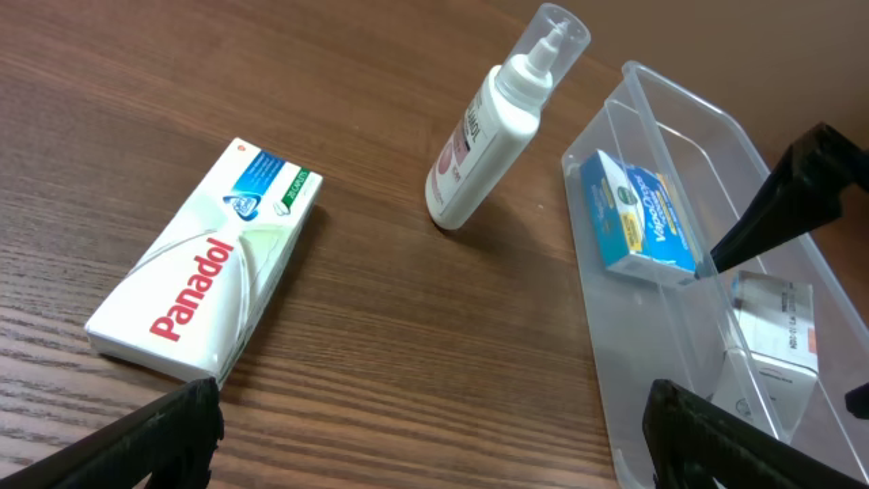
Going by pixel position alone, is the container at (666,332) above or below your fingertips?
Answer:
Above.
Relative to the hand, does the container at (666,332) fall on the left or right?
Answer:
Right.
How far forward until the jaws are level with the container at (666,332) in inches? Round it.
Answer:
Around 5 inches.
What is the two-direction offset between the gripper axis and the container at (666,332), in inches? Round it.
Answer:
Right: 5 inches, then down: 3 inches.
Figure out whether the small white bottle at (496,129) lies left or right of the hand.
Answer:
Right.
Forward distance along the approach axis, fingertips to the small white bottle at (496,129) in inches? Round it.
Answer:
Around 7 inches.
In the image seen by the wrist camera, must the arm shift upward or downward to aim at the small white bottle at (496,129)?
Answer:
Up.
